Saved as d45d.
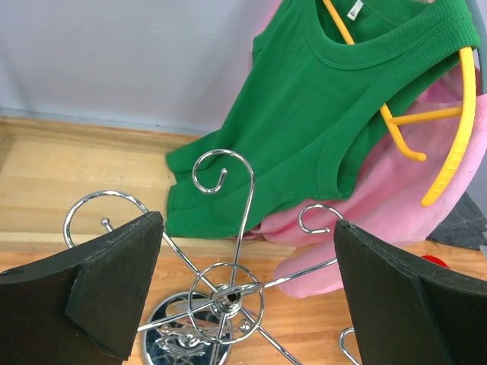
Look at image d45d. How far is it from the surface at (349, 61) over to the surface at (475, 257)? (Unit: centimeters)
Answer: The surface at (349, 61) and the surface at (475, 257) are 71 centimetres apart.
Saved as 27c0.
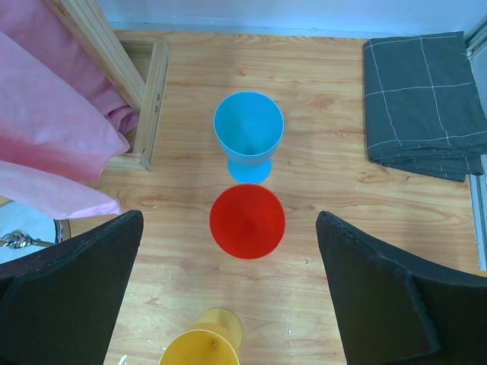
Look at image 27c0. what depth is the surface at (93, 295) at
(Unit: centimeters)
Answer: The distance from the camera to the surface at (93, 295) is 10 centimetres.
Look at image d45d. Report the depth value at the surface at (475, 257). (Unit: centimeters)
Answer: The distance between the lens and the surface at (475, 257) is 73 centimetres.
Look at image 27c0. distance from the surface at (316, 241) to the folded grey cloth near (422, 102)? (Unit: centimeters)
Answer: The segment joining the surface at (316, 241) and the folded grey cloth near (422, 102) has a length of 30 centimetres.
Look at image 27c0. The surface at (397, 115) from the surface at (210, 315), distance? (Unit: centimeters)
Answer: The straight-line distance between the surface at (397, 115) and the surface at (210, 315) is 45 centimetres.
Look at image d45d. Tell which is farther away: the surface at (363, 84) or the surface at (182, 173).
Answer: Seen from the camera, of the surface at (363, 84) and the surface at (182, 173) the further one is the surface at (182, 173).
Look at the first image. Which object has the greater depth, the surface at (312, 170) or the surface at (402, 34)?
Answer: Between the surface at (312, 170) and the surface at (402, 34), the object deeper in the scene is the surface at (312, 170).
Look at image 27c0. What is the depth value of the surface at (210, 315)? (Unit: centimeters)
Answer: The surface at (210, 315) lies at roughly 45 centimetres from the camera.
